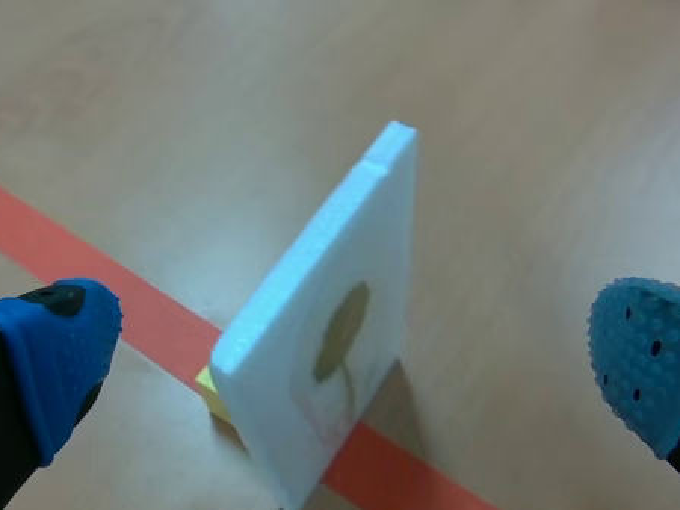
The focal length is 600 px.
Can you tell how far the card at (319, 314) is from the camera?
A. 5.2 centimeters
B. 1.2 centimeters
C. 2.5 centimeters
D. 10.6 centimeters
D
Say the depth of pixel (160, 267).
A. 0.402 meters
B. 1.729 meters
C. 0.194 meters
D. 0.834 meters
C
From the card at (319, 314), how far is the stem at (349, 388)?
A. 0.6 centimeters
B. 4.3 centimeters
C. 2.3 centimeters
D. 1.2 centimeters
B
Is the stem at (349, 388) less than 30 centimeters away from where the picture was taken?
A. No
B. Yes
B
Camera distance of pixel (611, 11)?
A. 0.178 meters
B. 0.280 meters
B
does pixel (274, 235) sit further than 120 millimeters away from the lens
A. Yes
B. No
A
